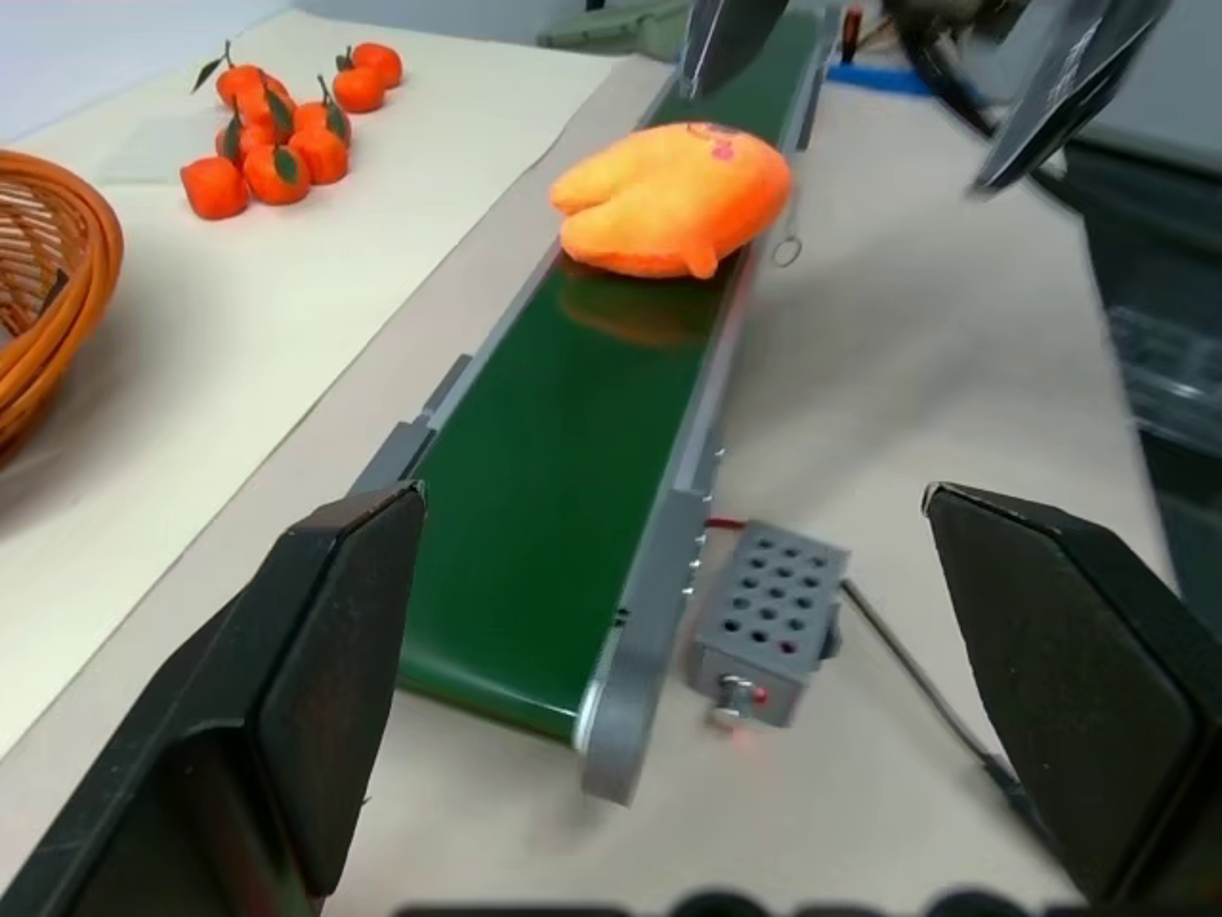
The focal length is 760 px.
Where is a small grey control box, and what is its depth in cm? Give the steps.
Pixel: (768, 627)
Edges: (708, 592), (834, 651)
Apparent size = √((834 - 708)² + (651 - 592)²) = 139 px
Actual size ≈ 4.5 cm
Depth = focal length × actual size / apparent size = 760 × 4.5 / 139 = 24.6 cm
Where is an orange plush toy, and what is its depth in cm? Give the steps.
Pixel: (673, 197)
Edges: (550, 201), (785, 201)
Apparent size = 785 - 550 = 235 px
Actual size ≈ 9.7 cm
Depth = focal length × actual size / apparent size = 760 × 9.7 / 235 = 31.4 cm
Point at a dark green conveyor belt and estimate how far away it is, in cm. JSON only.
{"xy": [552, 518], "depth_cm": 22.2}
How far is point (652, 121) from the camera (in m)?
0.410
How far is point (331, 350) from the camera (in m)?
0.373
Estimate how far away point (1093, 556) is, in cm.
7.4
